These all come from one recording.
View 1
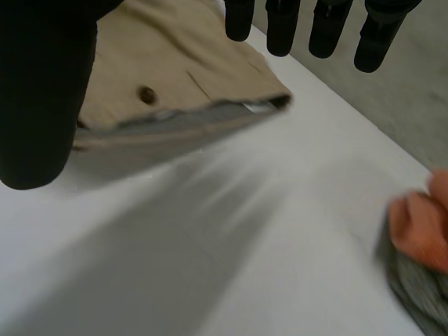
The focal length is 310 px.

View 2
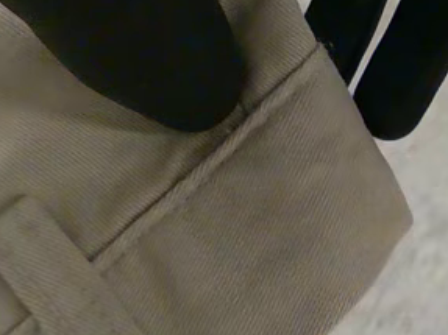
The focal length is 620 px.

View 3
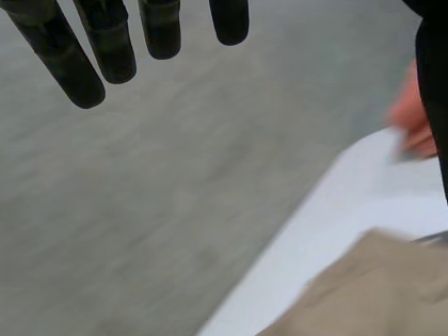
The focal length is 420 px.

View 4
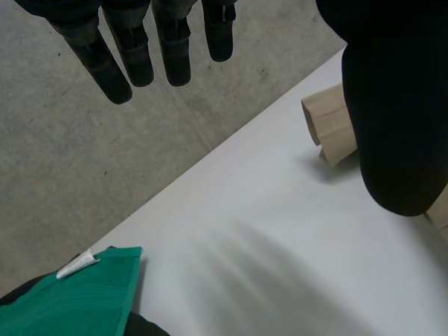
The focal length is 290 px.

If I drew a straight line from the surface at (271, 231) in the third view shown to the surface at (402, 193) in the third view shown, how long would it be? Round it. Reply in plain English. roughly 27 cm
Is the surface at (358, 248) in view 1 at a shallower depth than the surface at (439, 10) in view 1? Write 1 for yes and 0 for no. 1
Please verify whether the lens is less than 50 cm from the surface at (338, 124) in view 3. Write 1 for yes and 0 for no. 0
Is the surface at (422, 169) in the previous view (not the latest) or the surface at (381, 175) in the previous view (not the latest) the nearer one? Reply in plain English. The nearer one is the surface at (422, 169) in the previous view (not the latest).
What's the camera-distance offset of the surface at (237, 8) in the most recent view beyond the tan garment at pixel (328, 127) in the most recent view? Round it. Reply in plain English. I'd say 30 cm.
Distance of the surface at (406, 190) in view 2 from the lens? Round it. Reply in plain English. Looks like 57 cm.
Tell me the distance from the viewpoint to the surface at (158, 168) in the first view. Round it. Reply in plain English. About 25 cm.
